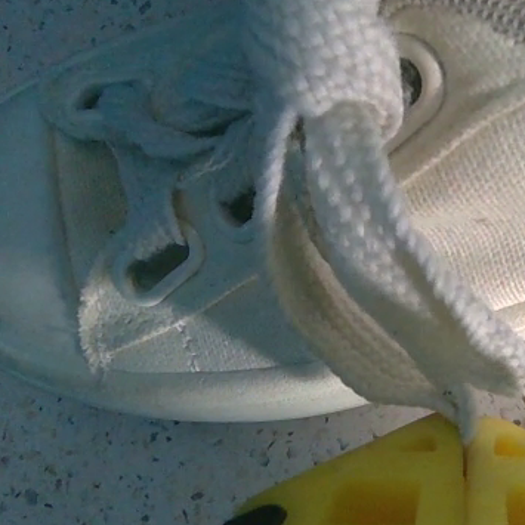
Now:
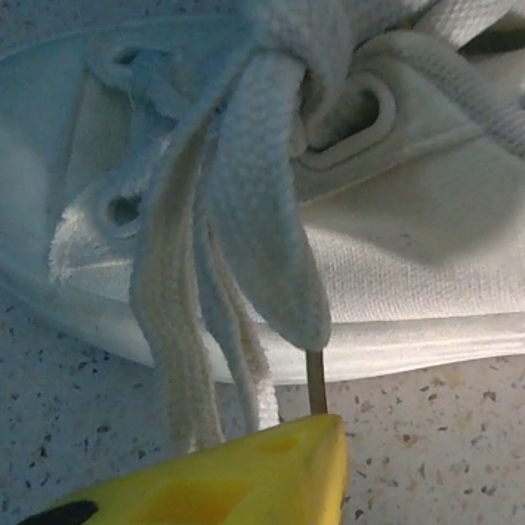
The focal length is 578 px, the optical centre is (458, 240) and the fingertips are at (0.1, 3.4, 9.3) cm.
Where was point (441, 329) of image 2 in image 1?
out of view
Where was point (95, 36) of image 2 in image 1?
[46, 85]
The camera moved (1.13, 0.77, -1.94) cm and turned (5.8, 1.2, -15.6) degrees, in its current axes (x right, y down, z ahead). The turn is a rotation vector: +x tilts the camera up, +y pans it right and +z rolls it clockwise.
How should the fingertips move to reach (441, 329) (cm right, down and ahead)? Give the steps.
Same point in image 1: out of view, so can't triangulate
Depth by eye ≈ 12.7 cm
Right of the camera = (x - centre x) · depth / focal length = (441 - 458) · 12.7 / 578 = -0.4 cm
Down from the camera = (y - centre y) · depth / focal length = (329 - 240) · 12.7 / 578 = 2.0 cm
From the fingertips = (right, down, depth) - fingertips = (-0.4, 2.0, 12.7) - (0.1, 3.4, 9.3) = (-0.5, -1.4, 3.4) cm
Would the fingertips close on that exact spot? no
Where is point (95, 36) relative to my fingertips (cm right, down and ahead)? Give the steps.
Same point in image 1: (46, 85)
Lens distortion: small
With the camera's turn undone = (46, 85) rotated by (-5.8, -1.2, 15.6) degrees = (89, 40)
Shift in x = 89 - 95 = -6 px, too small to triangulate
Depth by eye ≈ 14.7 cm
Right of the camera ≈ -9.4 cm
Down from the camera ≈ -5.3 cm
From the fingertips = (right, down, depth) - fingertips = (-9.4, -5.3, 14.7) - (0.1, 3.4, 9.3) = (-9.5, -8.7, 5.4) cm
Would the fingertips close on that exact spot? no
